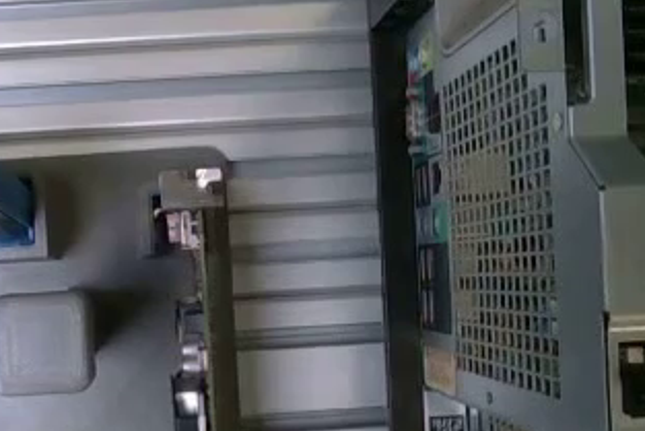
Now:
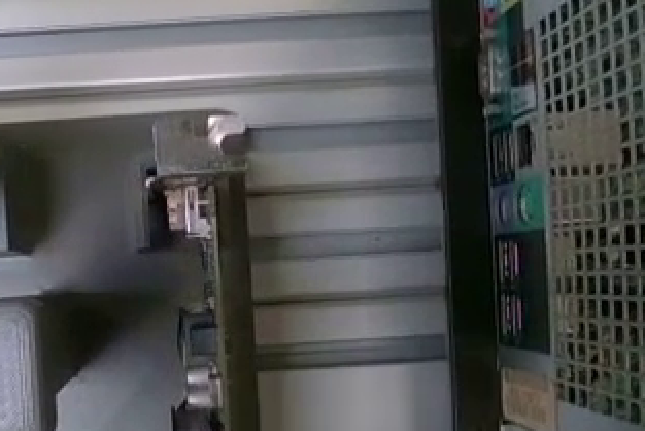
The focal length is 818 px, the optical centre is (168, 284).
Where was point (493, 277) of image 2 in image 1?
[417, 277]
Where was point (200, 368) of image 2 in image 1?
[192, 343]
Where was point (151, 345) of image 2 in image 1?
[154, 328]
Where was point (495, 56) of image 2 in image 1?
[417, 109]
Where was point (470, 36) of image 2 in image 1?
[400, 91]
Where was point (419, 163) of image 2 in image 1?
[362, 188]
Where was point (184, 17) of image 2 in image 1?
[180, 73]
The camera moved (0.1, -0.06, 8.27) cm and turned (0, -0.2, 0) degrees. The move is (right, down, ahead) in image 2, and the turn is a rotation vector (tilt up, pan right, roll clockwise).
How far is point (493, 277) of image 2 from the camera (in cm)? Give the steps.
In image 1: (417, 277)
Lens distortion: small
Corrected for the turn = (417, 277) rotated by (0, 0.2, 0) degrees = (420, 277)
Shift in x = 420 − 493 = -73 px
Pixels from centre = 420 − 168 = 252 px
Depth = (focal length × move right − pixels from centre × move ahead) ÷ shift = (818 × 0.1 − 252 × 8.27) ÷ (-73) = (81.8 − 2084.04) ÷ (-73) = -2002.24 ÷ (-73) = 27.4 cm
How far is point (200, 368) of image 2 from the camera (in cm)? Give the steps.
In image 1: (192, 343)
Lens distortion: small
Corrected for the turn = (192, 343) rotated by (0, 0.2, 0) degrees = (195, 343)
Shift in y = 343 − 368 = -25 px
Pixels from centre = 343 − 284 = 59 px
Depth = (focal length × move down − pixels from centre × move ahead) ÷ shift = (818 × (-0.06) − 59 × 8.27) ÷ (-25) = (-49.08 − 487.93) ÷ (-25) = -537.01 ÷ (-25) = 21.5 cm
